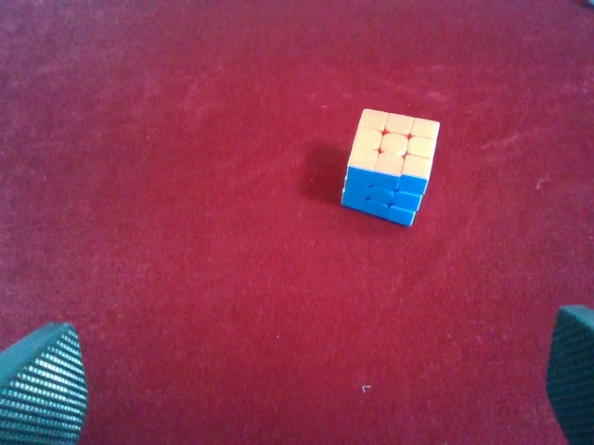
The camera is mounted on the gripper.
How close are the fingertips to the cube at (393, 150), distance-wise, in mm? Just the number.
296
